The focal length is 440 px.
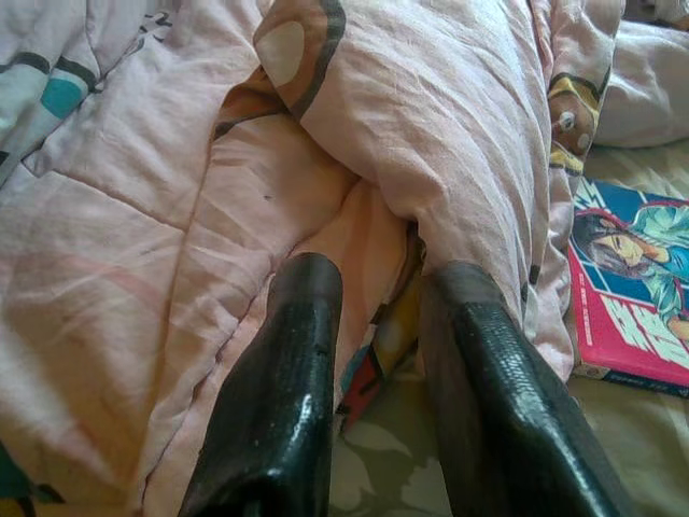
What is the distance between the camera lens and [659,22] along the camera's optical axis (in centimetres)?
30.6

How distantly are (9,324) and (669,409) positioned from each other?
30.7 centimetres

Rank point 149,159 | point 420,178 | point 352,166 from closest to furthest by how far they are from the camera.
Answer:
point 420,178
point 352,166
point 149,159

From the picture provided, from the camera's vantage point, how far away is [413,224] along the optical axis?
17.9 cm

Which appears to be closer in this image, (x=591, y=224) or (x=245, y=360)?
(x=245, y=360)

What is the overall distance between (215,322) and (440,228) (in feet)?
0.301

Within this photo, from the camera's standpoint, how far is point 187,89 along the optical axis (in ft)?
0.832

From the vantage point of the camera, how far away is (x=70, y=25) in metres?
0.244

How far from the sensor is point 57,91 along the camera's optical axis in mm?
230

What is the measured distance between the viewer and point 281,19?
225 millimetres

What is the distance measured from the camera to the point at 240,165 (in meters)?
0.212

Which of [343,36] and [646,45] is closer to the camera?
[343,36]

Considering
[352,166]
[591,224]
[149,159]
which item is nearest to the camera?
[352,166]

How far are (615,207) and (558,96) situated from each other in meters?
0.081

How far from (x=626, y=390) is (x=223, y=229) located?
8.35 inches

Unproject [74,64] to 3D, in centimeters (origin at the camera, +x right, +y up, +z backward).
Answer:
(-15.5, 11.2, -24.1)

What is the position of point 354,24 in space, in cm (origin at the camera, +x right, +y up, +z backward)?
(0.3, 11.3, -20.2)

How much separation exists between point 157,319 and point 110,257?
0.039m

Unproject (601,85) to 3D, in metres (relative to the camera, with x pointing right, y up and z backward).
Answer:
(0.153, 0.107, -0.258)

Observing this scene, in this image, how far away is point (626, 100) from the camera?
0.275 metres

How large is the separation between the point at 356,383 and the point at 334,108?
119 millimetres

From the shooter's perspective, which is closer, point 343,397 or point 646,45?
point 343,397

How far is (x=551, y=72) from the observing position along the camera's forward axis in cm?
25.4
